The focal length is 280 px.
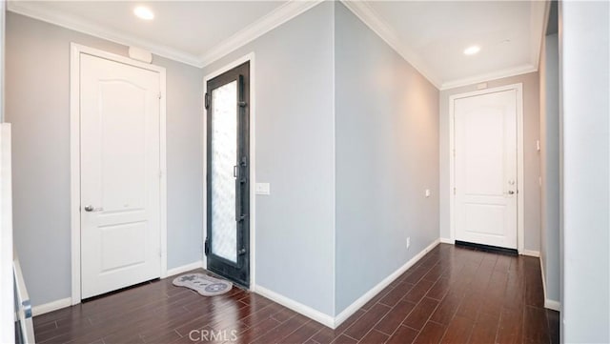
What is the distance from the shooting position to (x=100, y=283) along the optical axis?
285 centimetres

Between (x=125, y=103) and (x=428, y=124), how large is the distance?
406 cm

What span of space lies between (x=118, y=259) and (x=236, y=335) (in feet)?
5.65

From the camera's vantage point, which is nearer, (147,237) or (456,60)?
(147,237)

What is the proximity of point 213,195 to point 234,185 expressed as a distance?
0.53 m

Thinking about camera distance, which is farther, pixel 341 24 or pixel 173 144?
pixel 173 144

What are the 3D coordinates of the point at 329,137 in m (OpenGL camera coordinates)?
(0.20, 0.28, -2.30)

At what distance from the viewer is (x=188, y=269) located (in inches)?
140

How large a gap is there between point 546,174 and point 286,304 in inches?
104

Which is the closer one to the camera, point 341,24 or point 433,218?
point 341,24

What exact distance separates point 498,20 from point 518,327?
2.82m

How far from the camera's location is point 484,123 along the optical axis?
4414 mm

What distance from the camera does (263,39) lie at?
2840 millimetres

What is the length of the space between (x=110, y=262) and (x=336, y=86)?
2919 millimetres

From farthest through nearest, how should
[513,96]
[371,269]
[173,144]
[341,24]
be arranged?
[513,96] > [173,144] > [371,269] > [341,24]

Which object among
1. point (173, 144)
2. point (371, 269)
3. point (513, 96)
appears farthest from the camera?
point (513, 96)

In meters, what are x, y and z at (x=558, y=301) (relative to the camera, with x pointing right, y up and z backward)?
(2.24, -1.15, -2.46)

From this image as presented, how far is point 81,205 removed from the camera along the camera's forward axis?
2752mm

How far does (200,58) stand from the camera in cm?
358

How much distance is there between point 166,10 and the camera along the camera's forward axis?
8.41 feet

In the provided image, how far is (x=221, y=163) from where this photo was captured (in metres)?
3.40

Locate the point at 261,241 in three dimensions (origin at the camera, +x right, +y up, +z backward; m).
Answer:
(-0.45, -0.72, -2.87)

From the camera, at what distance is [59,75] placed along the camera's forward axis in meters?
2.63
